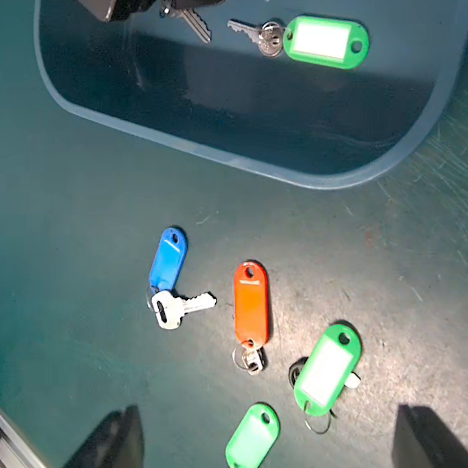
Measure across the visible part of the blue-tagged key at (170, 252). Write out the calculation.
Real size ~ 4.5 cm
Endpoints: (158, 291), (179, 228)
Apparent size = sqrt((179 - 158)**2 + (291 - 228)**2) = 66 px
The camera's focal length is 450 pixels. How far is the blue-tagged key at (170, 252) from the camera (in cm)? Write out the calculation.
Distance = focal length * real size / apparent size = 450 * 4.5 / 66 = 30.7 cm
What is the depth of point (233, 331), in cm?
28.0
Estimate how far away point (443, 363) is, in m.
0.21
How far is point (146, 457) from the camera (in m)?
0.33
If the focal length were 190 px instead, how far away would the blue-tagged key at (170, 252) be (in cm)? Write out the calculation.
Distance = focal length * real size / apparent size = 190 * 4.5 / 66 = 13.0 cm
